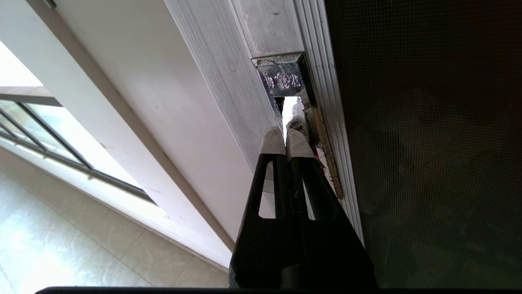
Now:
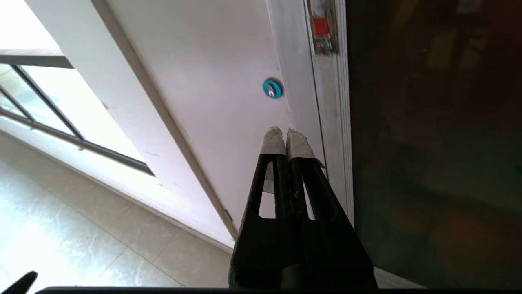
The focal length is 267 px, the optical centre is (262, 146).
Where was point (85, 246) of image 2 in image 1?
[99, 277]
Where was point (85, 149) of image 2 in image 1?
[94, 178]
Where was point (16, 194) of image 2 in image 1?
[33, 222]
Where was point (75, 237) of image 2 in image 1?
[89, 267]
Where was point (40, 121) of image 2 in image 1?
[51, 150]
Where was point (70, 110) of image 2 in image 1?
[75, 142]
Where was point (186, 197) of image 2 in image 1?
[194, 230]
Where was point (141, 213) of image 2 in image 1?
[154, 239]
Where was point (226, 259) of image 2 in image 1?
hidden
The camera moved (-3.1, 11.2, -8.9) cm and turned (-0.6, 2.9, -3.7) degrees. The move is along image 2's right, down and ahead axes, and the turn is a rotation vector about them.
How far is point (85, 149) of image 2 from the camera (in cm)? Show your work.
Match in image 1: (94, 178)
Lens distortion: small
With the camera's turn undone = (94, 178) rotated by (0.6, -2.9, 3.7) degrees = (73, 165)
Disparity in y = 165 − 149 = 16 px
Pixels from centre = 165 − 146 = 19 px
Depth = (focal length × move down − pixels from centre × move ahead) ÷ disparity = (267 × 11.2 − 19 × (-8.9)) ÷ 16 = (2990.4 − (-169.1)) ÷ 16 = 3159.5 ÷ 16 = 197.5 cm
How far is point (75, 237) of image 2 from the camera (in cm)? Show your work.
Match in image 1: (89, 267)
Lens distortion: small
With the camera's turn undone = (89, 267) rotated by (0.6, -2.9, 3.7) degrees = (62, 256)
Disparity in y = 256 − 237 = 19 px
Pixels from centre = 256 − 146 = 110 px
Depth = (focal length × move down − pixels from centre × move ahead) ÷ disparity = (267 × 11.2 − 110 × (-8.9)) ÷ 19 = (2990.4 − (-979)) ÷ 19 = 3969.4 ÷ 19 = 208.9 cm
